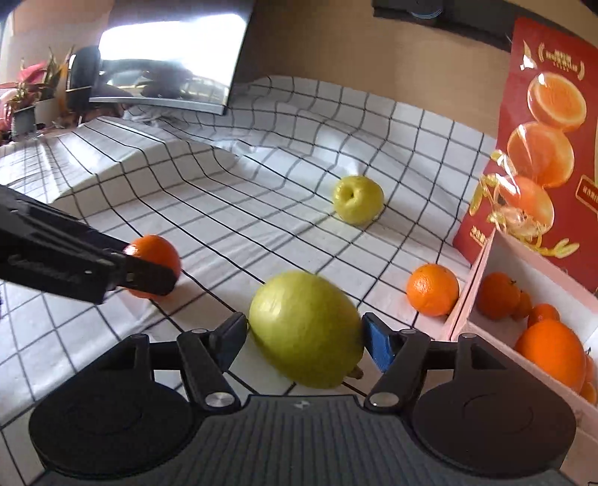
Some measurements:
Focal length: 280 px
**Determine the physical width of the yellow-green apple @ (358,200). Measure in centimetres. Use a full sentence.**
The physical width of the yellow-green apple @ (358,200) comes out to 6.2 cm.

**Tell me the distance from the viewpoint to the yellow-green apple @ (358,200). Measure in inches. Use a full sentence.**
The yellow-green apple @ (358,200) is at a depth of 12.1 in.

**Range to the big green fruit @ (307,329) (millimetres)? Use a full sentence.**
From where the picture was taken, the big green fruit @ (307,329) is about 109 mm away.

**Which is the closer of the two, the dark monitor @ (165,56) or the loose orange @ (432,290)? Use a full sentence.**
Of the dark monitor @ (165,56) and the loose orange @ (432,290), the shallower in depth is the loose orange.

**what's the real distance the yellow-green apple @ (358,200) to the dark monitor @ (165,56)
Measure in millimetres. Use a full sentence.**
The Euclidean distance from the yellow-green apple @ (358,200) to the dark monitor @ (165,56) measures 487 mm.

